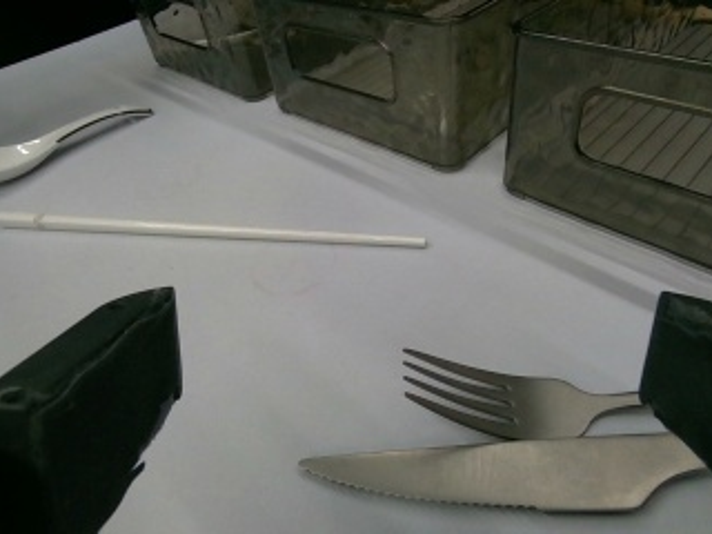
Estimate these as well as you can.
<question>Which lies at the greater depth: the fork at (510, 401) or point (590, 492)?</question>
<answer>fork at (510, 401)</answer>
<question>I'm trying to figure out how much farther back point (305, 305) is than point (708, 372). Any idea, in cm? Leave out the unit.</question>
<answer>13.1</answer>
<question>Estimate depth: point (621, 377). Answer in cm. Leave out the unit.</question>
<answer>16.0</answer>
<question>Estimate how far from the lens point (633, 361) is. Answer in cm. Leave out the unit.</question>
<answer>16.3</answer>
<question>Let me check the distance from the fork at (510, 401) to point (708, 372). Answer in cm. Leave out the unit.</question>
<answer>9.1</answer>
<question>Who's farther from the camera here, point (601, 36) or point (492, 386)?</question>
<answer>point (601, 36)</answer>
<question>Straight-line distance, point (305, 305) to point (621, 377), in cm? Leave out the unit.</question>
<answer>12.0</answer>
